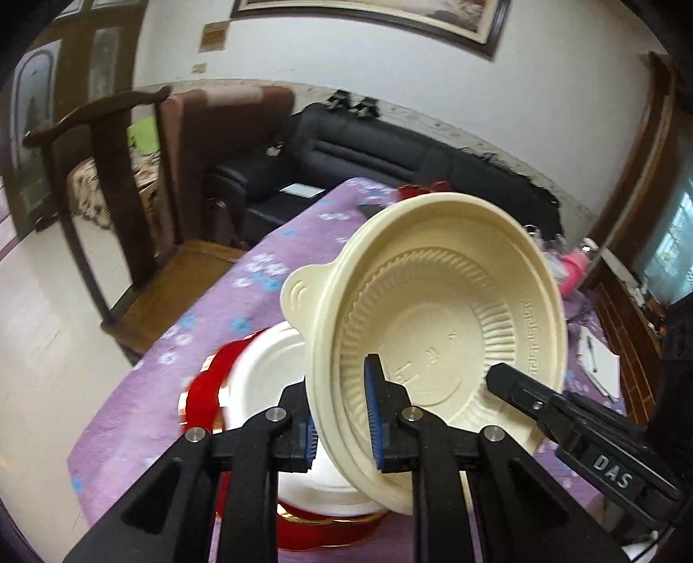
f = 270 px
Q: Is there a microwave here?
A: No, none is visible.
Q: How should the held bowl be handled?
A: Grip its rim gently so the thin material doesn't bend or slip.
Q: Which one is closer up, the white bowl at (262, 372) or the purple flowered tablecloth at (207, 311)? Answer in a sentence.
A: From the camera's viewpoint, the closer of the white bowl at (262, 372) and the purple flowered tablecloth at (207, 311) is the white bowl.
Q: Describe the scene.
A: A black gripper holds a cream bowl tilted over a table with a purple floral cloth, where white and red dishes sit beneath it. Behind the table are a wooden chair and a black sofa against a pale wall. A framed picture hangs above the sofa.
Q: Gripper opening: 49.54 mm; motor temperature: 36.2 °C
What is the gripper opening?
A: The gripper opening is 49.54 mm.
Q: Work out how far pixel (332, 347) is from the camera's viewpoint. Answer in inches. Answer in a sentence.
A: Relative to the camera, pixel (332, 347) sits at a depth of 3.2 in.
